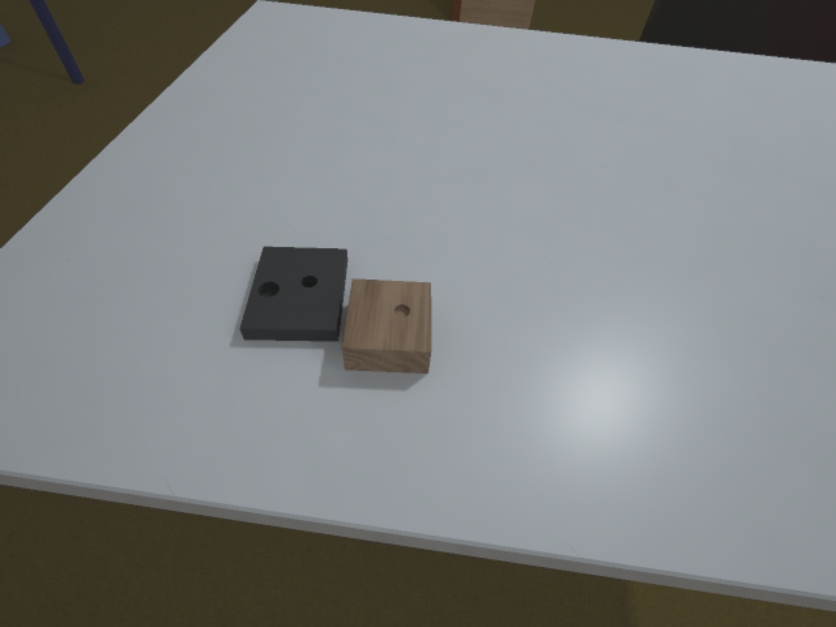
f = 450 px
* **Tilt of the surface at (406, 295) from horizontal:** 0 deg
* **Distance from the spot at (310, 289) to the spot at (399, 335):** 3 in
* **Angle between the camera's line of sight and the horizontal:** 51 deg
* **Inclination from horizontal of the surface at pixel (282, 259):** 0 deg
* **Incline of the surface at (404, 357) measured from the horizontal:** 88 deg
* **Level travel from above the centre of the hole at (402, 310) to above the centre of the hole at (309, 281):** 3 in
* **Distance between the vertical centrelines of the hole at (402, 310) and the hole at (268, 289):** 4 in
